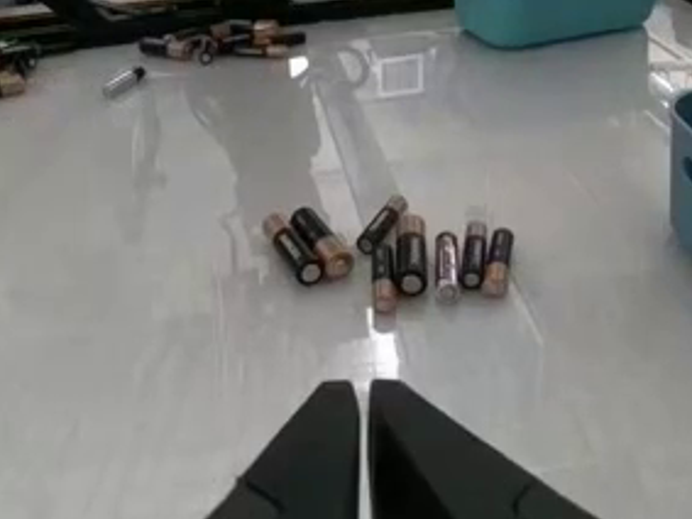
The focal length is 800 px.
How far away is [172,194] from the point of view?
1.472ft

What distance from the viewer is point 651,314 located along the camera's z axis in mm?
339

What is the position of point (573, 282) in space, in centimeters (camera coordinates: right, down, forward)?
(10.0, 1.1, 35.9)

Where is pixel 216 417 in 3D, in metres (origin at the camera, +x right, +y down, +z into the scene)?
(-0.050, 0.061, 0.297)

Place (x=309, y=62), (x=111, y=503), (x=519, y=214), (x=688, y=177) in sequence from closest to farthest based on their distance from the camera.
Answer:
(x=111, y=503)
(x=688, y=177)
(x=519, y=214)
(x=309, y=62)

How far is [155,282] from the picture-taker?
37.5cm

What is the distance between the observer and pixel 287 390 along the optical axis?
30.9cm

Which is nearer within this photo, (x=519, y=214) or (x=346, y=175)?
(x=519, y=214)

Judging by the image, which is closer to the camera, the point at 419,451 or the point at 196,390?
the point at 419,451

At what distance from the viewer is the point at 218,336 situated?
1.110 feet

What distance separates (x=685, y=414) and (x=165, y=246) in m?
0.251

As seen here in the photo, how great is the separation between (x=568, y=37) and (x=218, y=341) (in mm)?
417

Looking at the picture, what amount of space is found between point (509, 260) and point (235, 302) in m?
0.125

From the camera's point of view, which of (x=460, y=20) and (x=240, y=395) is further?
(x=460, y=20)

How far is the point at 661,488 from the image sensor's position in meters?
0.264

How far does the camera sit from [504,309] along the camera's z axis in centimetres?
34.6

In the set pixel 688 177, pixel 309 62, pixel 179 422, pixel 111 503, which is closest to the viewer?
pixel 111 503

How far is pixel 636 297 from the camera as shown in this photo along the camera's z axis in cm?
34.9

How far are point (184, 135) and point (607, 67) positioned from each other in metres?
0.301

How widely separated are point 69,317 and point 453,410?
180mm

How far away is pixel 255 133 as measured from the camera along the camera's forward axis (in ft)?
1.689

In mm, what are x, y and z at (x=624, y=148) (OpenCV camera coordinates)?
(158, -63, 466)

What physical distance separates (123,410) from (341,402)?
8.94 inches
